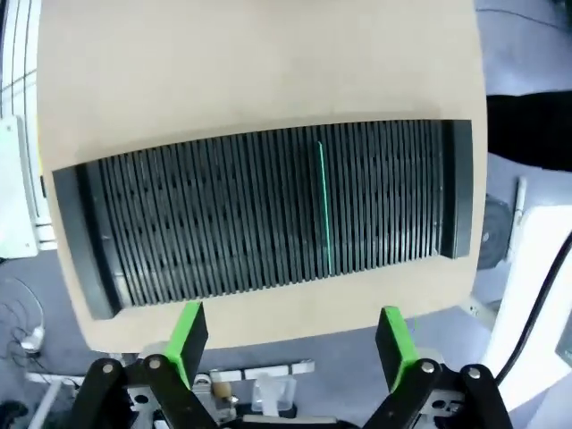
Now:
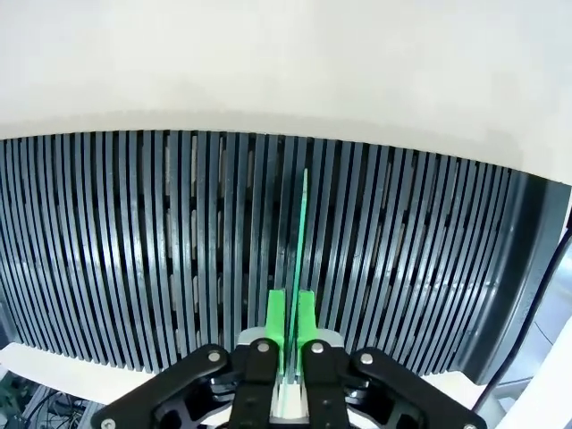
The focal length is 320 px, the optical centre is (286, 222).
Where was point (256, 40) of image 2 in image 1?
[275, 78]
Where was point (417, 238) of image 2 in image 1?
[384, 170]
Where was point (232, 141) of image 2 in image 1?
[280, 134]
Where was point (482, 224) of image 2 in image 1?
[420, 154]
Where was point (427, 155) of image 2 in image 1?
[378, 122]
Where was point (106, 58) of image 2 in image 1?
[187, 97]
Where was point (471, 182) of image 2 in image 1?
[406, 131]
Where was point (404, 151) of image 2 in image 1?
[365, 123]
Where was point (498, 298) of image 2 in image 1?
[445, 197]
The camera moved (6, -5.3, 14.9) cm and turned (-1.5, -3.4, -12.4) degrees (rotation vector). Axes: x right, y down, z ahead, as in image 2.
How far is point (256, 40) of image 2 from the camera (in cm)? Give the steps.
Same point in image 1: (275, 78)
Lens distortion: too large to triangulate
Depth ≈ 16.8 cm
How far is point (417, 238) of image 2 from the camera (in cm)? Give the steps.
Same point in image 1: (384, 170)
Lens distortion: too large to triangulate
Depth ≈ 19.1 cm
